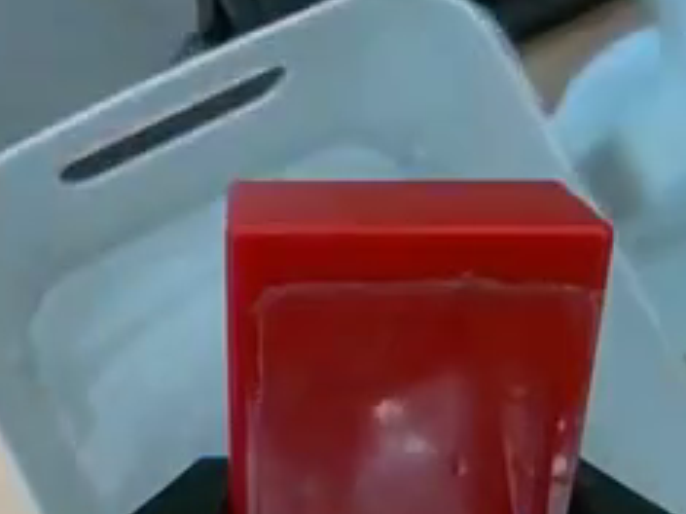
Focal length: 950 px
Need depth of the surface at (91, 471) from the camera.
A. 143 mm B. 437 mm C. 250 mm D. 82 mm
C
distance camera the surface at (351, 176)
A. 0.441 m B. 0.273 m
B
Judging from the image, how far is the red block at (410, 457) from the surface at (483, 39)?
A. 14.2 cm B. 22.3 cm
A
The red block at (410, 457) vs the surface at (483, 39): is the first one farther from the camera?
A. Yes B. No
B
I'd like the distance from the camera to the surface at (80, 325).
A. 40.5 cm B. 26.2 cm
B
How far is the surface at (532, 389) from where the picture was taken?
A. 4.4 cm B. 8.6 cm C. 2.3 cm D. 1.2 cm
B
